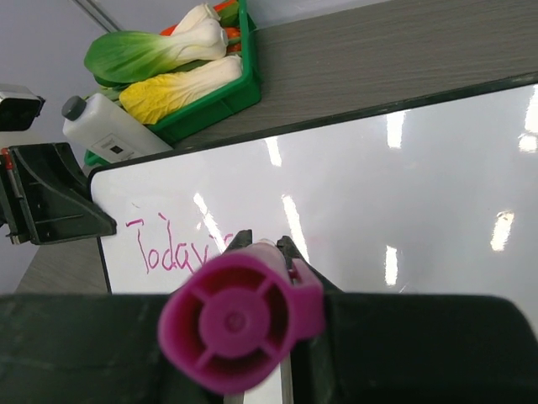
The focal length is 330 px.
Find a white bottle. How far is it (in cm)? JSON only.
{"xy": [96, 124], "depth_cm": 46.1}
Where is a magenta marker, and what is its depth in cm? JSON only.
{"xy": [238, 317], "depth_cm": 4.4}
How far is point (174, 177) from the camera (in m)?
0.276
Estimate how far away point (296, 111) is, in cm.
49.0
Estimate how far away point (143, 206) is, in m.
0.300
